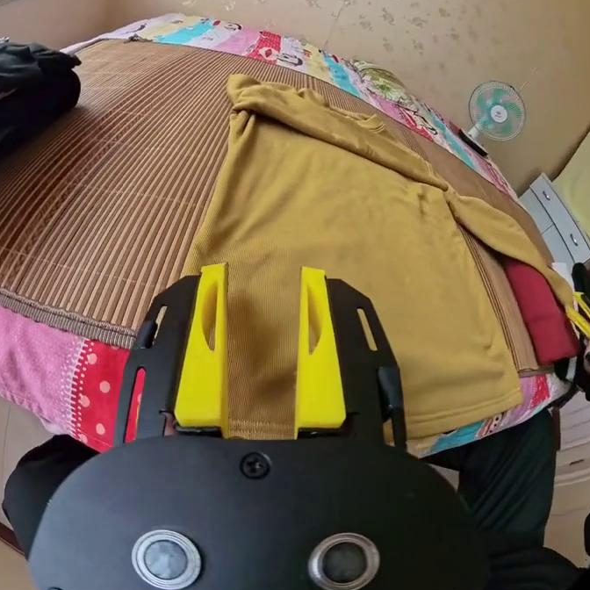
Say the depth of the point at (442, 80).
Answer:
About 115.7 cm.
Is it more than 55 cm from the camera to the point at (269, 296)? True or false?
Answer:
False.
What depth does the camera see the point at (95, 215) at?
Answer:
About 21.0 cm.
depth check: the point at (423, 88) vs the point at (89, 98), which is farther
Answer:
The point at (423, 88).
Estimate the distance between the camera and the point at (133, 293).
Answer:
About 19.7 cm.
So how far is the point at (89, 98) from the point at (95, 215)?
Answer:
About 34.6 cm.
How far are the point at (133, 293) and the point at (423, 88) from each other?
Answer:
About 209.6 cm.
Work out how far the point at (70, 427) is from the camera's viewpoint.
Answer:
About 13.3 cm.
